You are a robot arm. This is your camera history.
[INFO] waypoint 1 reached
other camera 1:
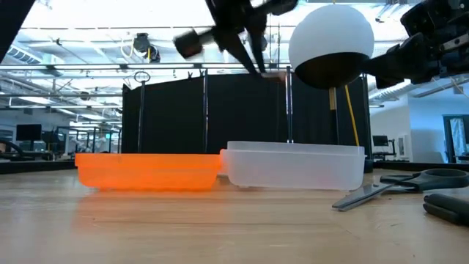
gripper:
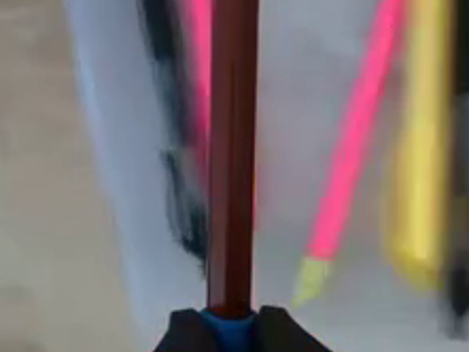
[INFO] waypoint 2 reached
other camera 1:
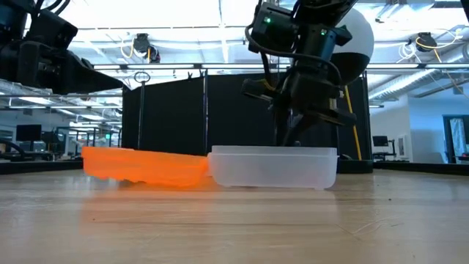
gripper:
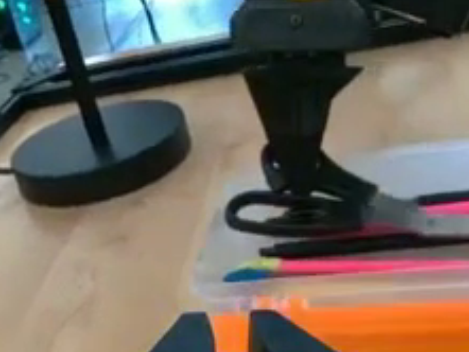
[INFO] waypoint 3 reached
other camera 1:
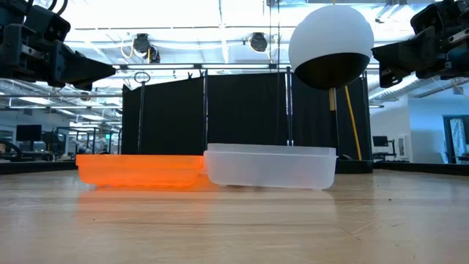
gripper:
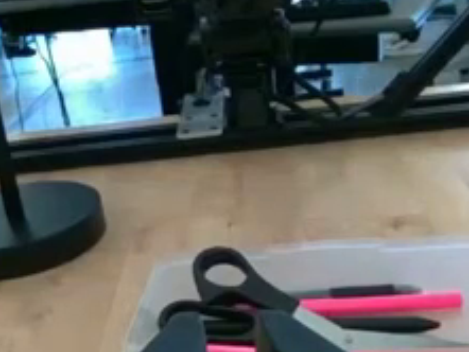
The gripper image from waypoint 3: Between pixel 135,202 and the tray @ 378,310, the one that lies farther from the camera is pixel 135,202.
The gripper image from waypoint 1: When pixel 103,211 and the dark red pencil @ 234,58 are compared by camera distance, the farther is pixel 103,211.
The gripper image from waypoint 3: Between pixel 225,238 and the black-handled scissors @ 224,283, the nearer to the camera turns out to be the black-handled scissors @ 224,283.
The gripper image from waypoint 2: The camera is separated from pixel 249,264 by 39.4cm.
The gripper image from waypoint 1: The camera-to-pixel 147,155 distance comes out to 26.2cm.
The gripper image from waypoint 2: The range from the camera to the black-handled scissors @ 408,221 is 37.9cm.
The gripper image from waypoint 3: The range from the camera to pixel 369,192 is 61.4cm.
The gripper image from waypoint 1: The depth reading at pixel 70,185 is 28.0cm.
